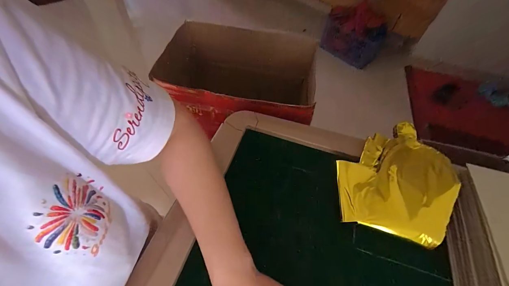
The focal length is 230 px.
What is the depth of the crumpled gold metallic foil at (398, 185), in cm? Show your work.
Opposite edges: (404, 121), (404, 238)
Physical span: about 19.5 cm
Span in the image = 238 - 121 = 117 px
Depth = focal length * physical span / span in the image = 230 * 19.5 / 117 = 38.3 cm
